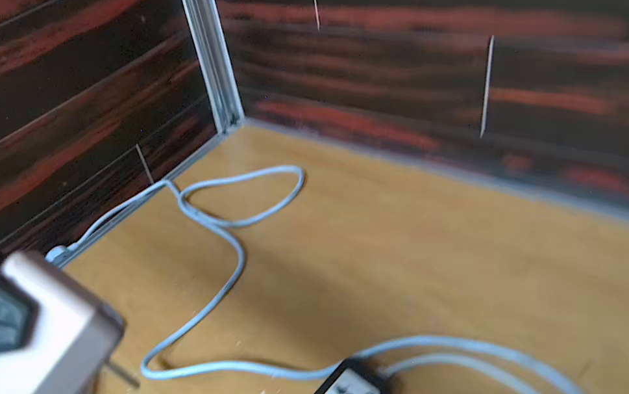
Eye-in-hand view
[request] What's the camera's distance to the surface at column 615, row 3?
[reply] around 17.2 inches
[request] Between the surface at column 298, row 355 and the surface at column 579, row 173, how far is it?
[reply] around 14.3 inches
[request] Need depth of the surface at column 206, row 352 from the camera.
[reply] around 17.0 inches
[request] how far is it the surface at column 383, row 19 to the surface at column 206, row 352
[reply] around 16.4 inches
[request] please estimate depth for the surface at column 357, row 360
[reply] around 14.6 inches
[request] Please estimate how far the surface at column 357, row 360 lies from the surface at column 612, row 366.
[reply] around 7.9 inches
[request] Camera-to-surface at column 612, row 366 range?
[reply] around 14.9 inches
